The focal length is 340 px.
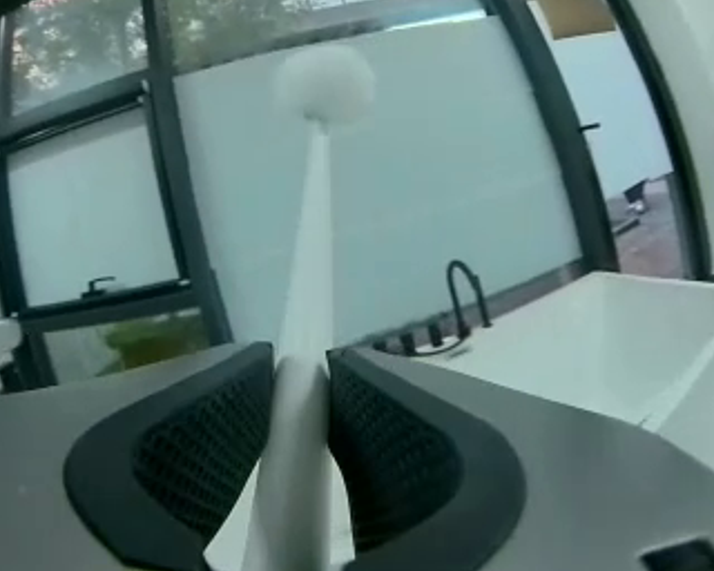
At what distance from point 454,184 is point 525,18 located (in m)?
0.958

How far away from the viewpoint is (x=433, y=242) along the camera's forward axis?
1404 millimetres

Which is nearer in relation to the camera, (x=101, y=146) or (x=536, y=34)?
(x=101, y=146)

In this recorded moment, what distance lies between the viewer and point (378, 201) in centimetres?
133.1

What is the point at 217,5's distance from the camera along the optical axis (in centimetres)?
104.0

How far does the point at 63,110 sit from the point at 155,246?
2.360 ft

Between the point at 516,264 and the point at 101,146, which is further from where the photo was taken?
the point at 516,264

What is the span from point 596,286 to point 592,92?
0.984m

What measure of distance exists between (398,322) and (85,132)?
5.040ft

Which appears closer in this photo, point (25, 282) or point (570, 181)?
point (25, 282)

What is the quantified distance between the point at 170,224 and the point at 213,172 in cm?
26.3

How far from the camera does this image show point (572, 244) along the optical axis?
1546 millimetres

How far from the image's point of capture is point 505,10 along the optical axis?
4.121ft

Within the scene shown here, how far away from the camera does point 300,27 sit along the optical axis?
113.7 centimetres

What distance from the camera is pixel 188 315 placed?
4.199 feet

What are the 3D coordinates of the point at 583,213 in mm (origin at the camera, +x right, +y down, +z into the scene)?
(1089, -275, 1486)

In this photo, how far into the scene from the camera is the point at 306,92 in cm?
23.8

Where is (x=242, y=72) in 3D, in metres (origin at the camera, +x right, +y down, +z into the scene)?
(-0.464, -0.853, 1.128)

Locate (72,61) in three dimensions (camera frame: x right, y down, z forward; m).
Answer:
(-1.268, -0.905, 0.935)

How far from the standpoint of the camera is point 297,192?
126.6 cm

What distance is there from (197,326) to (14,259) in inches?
36.21
